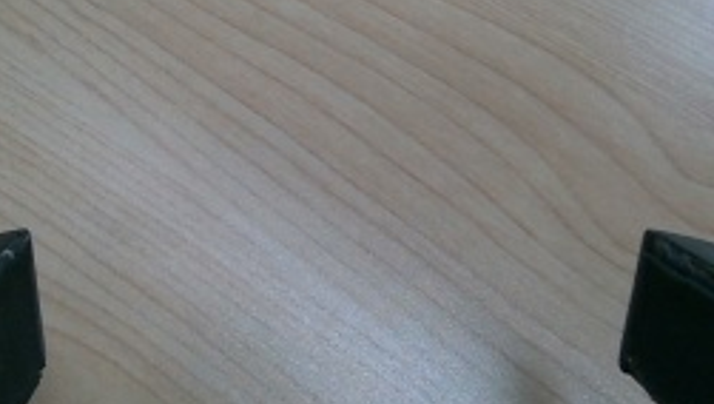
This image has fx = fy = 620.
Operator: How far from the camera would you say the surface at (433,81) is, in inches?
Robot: 6in.
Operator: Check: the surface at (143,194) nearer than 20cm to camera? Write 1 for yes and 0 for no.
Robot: 1
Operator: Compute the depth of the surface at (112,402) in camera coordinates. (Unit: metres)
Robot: The camera is 0.11m from the surface at (112,402).
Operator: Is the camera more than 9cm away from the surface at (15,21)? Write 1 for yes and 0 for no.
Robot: 1
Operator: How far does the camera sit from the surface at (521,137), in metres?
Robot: Depth: 0.15m.
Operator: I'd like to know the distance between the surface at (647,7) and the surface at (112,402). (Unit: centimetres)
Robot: Best guess: 16cm.
